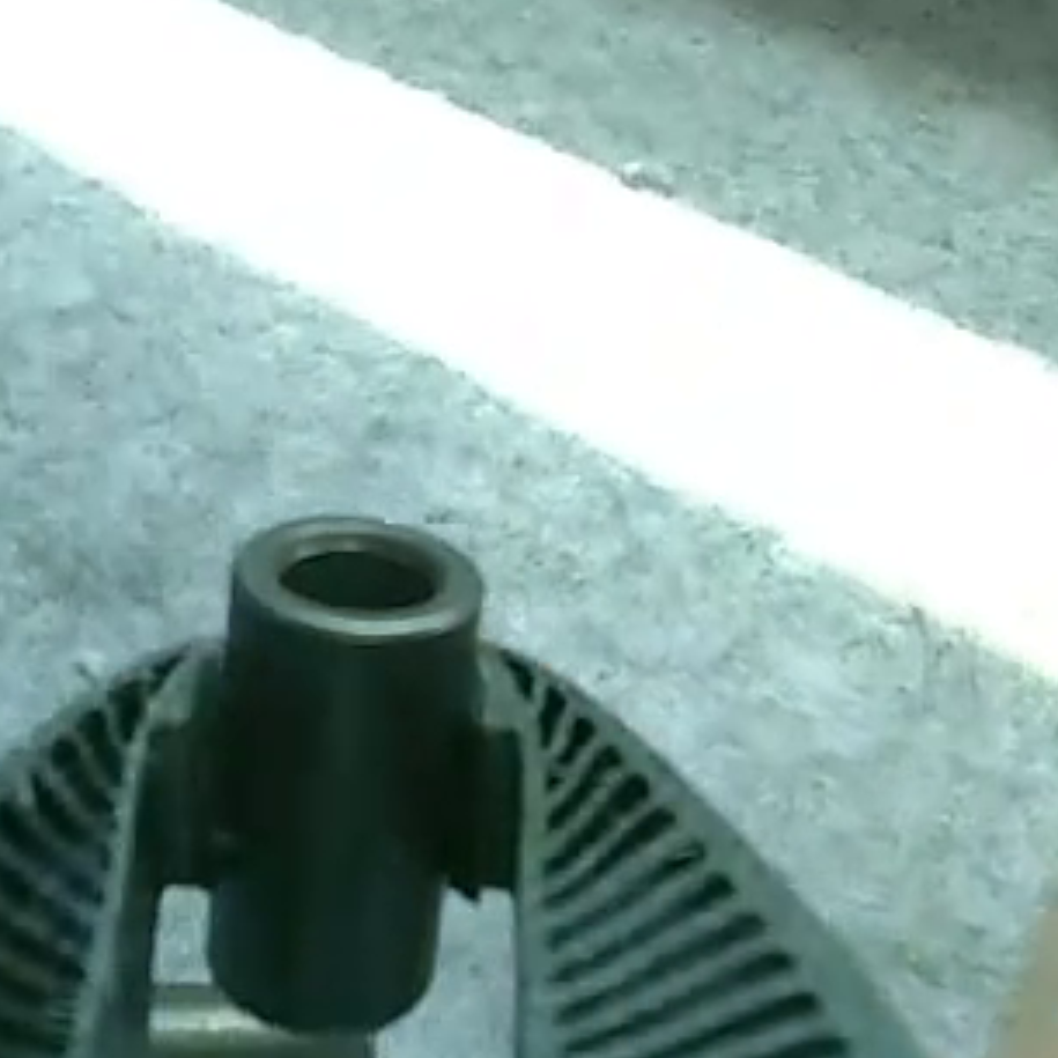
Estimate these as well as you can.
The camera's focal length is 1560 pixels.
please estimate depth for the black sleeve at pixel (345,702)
Roughly 0.112 m from the viewpoint.
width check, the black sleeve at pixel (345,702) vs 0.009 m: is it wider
Yep.
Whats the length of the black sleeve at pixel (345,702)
Roughly 0.039 m.
